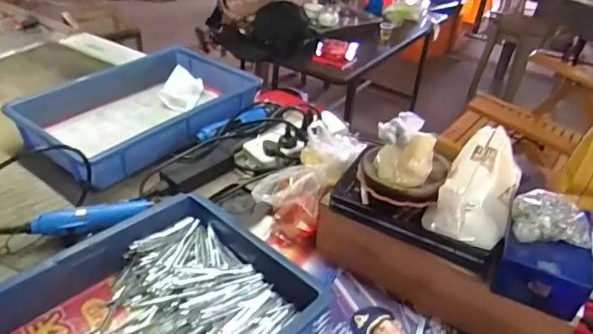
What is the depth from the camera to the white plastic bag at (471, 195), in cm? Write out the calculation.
Opposite edges: (501, 125), (459, 241)
Real span parallel to the image plane ≈ 15.7 cm
Span in pixels = √((501 − 459)² + (241 − 125)²) = 123 px
Focal length ≈ 450 px
Depth = focal length × real span ÷ span in pixels = 450 × 15.7 ÷ 123 = 57.4 cm
